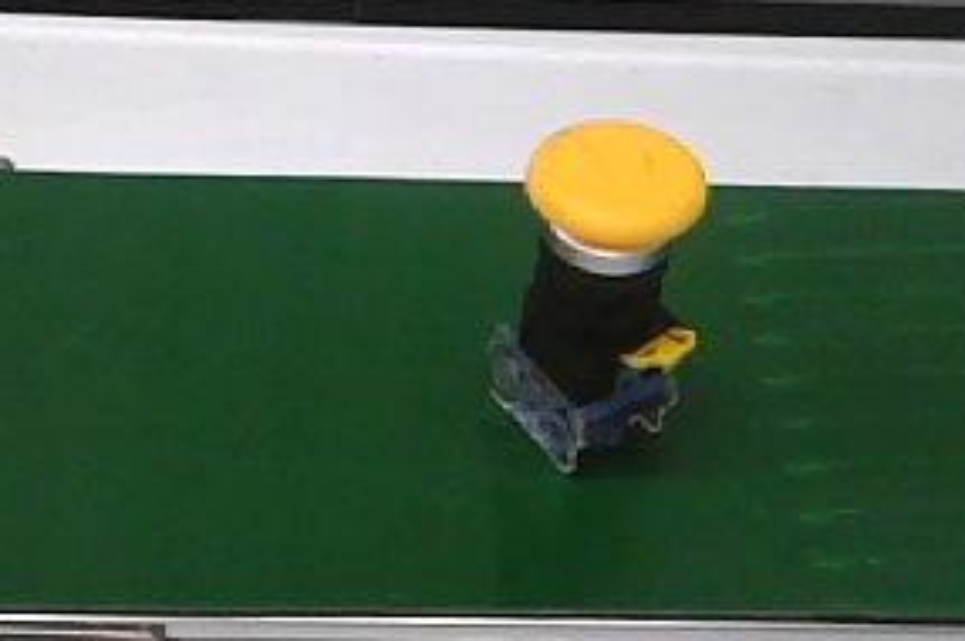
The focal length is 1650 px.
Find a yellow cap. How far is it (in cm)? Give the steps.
Location: (619, 187)
Endpoints: (528, 187), (706, 187)
Size in the image = 706 − 528 = 178 px
True size ≈ 3.7 cm
Depth = focal length × true size ÷ size in the image = 1650 × 3.7 ÷ 178 = 34.3 cm
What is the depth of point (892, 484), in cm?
38.4
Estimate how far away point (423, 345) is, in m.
0.410
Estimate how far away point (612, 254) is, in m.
0.344
